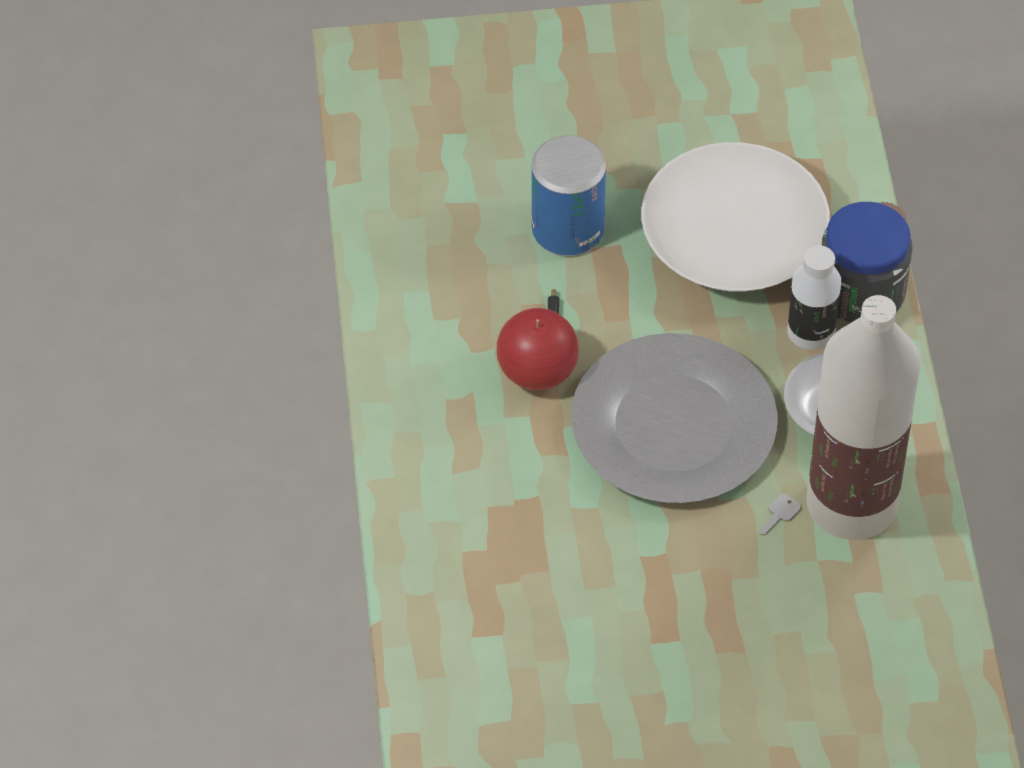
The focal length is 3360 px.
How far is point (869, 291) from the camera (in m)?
3.300
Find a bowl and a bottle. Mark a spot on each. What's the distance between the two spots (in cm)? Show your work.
Bowl: at (734, 216), depth ≈ 342.6 cm
Bottle: at (814, 299), depth ≈ 326.6 cm
Offset across the image ≈ 11.1 cm
Depth offset = 342.6 - 326.6 = 16.0 cm
Straight-line distance = sqrt(offset across the image^2 + depth offset^2) = sqrt(11.1^2 + 16.0^2) = 19.5 cm
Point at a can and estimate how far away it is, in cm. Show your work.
Position in the image: (568, 195)
Edges: (568, 135), (568, 255)
Size in pixels = 255 - 135 = 120 px
Real size ≈ 12.5 cm
Depth = focal length * real size / size in pixels = 3360 * 12.5 / 120 = 350.0 cm
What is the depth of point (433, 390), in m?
3.308
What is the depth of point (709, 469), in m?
3.243
